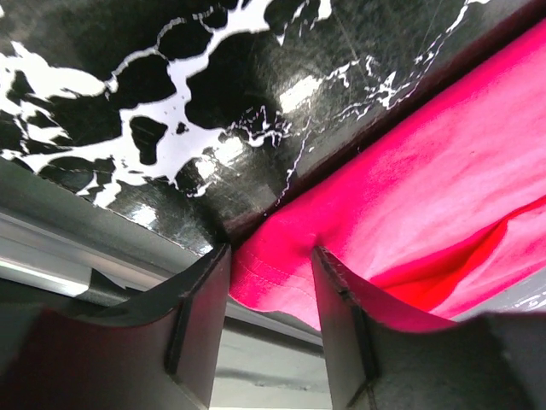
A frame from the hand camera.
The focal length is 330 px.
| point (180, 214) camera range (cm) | 12.7 |
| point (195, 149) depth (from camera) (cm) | 10.7 |
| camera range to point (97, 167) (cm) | 10.2 |
